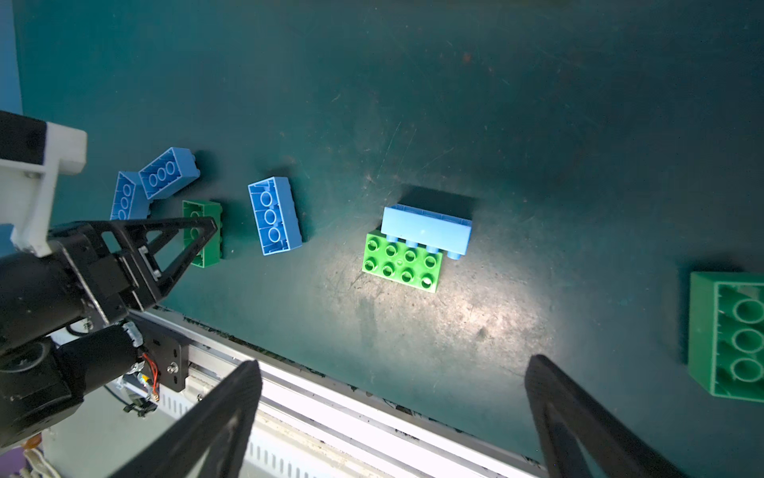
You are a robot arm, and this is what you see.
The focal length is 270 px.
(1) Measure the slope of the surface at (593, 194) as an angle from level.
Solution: 0°.
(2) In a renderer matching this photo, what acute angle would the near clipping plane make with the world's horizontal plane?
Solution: 21°.
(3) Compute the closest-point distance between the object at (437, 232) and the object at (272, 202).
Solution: 8.8 centimetres.
